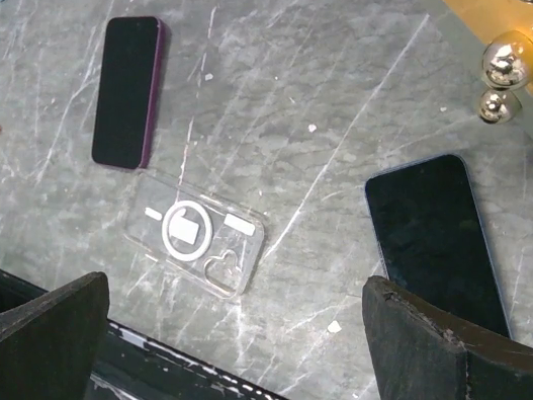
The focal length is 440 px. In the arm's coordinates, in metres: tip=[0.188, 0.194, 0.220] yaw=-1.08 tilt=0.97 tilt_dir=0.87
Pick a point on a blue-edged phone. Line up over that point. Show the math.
Blue-edged phone: at (434, 240)
Spot straight below the gripper: (376, 252)
Error right in the picture ≈ 0.041 m
Error up in the picture ≈ 0.010 m
Picture right, in the arm's axes = (cos(yaw), sin(yaw)) = (cos(-1.08), sin(-1.08)) = (0.471, -0.882)
Picture up, in the arm's axes = (-sin(yaw), cos(yaw)) = (0.882, 0.471)
Move = error right × picture right + error up × picture up = 0.041 × (0.471, -0.882) + 0.010 × (0.882, 0.471) = (0.028, -0.031) m
Goal = tip + move = (0.188, 0.194) + (0.028, -0.031) = (0.216, 0.163) m
Length of the move = √(0.028² + (-0.031)²) = 0.042 m
Lined up before moving (within 0.02 m)? 0.042 ≥ 0.02, so no
